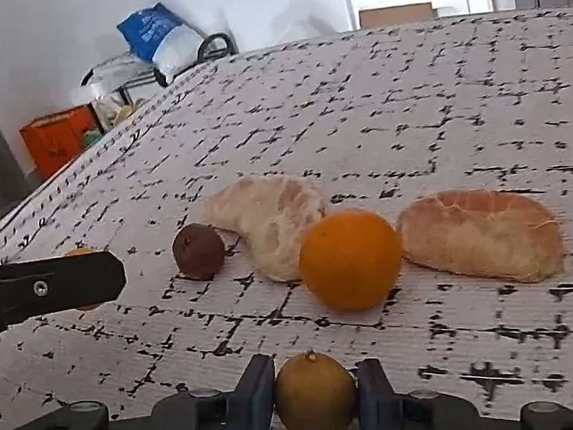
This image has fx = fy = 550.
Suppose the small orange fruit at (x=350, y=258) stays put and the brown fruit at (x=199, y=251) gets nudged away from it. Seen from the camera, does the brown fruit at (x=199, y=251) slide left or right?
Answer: Left
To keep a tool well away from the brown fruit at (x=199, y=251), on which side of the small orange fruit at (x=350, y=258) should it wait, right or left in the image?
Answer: Right
